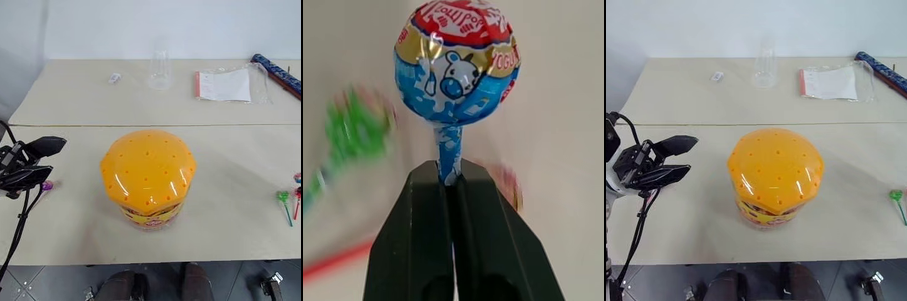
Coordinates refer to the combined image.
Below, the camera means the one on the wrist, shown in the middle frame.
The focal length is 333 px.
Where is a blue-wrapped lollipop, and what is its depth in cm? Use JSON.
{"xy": [457, 71], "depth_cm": 7.1}
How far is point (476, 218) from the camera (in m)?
0.068
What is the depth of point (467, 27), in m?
0.072
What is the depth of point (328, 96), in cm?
13.6
